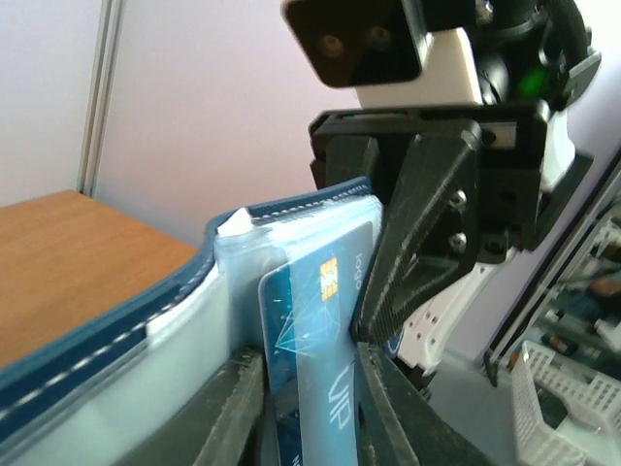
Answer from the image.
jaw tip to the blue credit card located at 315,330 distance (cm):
0.9
